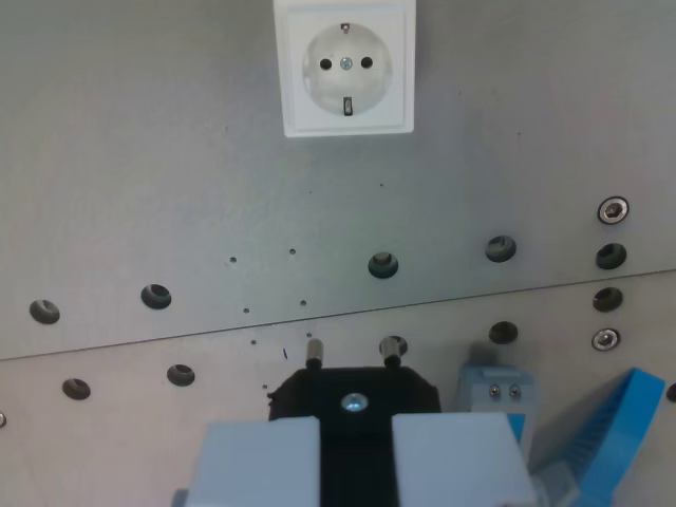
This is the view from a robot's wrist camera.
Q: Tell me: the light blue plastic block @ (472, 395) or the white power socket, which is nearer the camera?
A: Pretty sure it's the white power socket.
